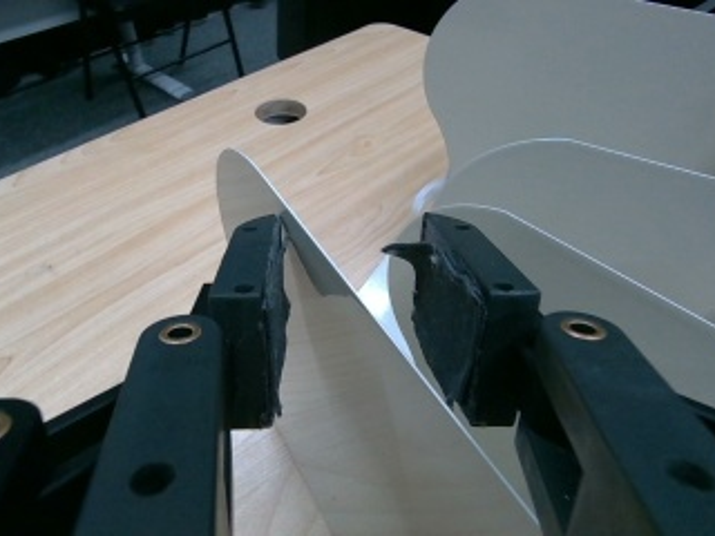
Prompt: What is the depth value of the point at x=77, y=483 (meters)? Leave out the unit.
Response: 0.060

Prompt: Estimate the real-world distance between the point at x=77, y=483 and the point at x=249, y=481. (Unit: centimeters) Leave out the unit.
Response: 17.9

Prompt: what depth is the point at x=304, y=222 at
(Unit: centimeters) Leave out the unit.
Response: 35.0

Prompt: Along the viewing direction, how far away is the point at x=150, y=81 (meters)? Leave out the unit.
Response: 1.726

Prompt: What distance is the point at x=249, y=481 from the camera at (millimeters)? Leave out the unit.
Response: 223

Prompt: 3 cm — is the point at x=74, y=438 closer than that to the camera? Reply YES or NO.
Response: NO

